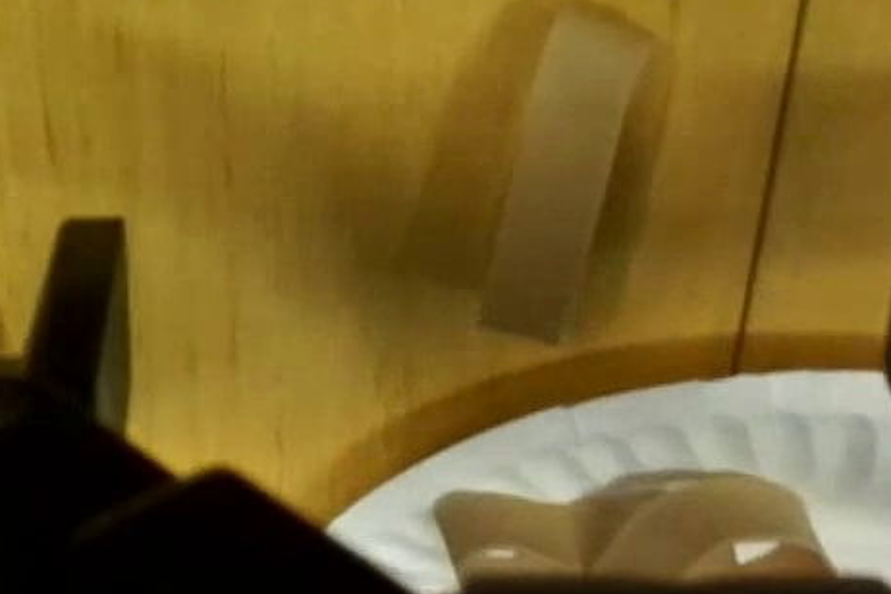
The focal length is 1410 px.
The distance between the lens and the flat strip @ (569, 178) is 20.2 centimeters.
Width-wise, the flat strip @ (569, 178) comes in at 1.3 centimeters.
